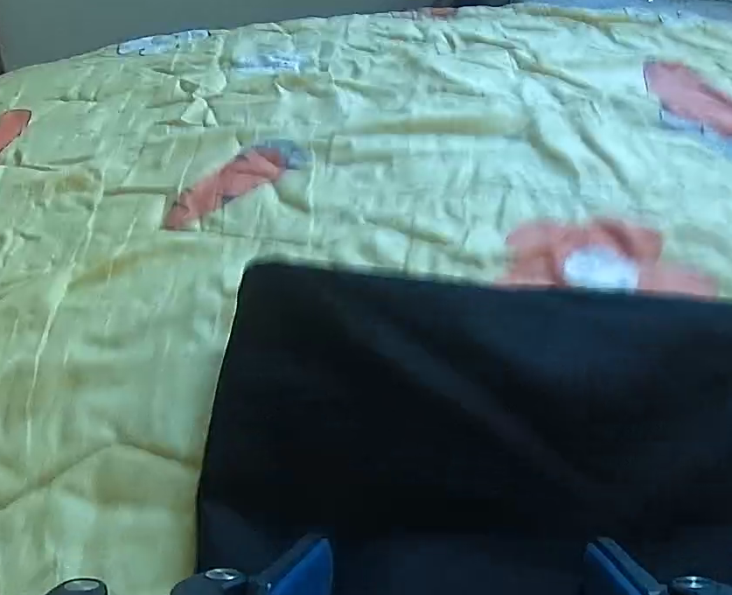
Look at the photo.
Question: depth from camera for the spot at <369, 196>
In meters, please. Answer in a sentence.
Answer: From the lens, the spot at <369, 196> is about 0.331 meters away.

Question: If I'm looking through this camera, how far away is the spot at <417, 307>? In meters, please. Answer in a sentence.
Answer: The spot at <417, 307> lies at roughly 0.187 meters from the camera.

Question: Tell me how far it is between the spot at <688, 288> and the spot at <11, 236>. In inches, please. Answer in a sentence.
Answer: A string stretched from the spot at <688, 288> to the spot at <11, 236> would measure 13.9 inches.

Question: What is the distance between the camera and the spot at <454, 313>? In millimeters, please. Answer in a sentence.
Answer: The spot at <454, 313> sits 184 millimeters from the camera.

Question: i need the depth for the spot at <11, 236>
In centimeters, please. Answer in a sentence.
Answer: Measured from the camera, the spot at <11, 236> is 33.4 centimeters away.

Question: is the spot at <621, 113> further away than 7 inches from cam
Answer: yes

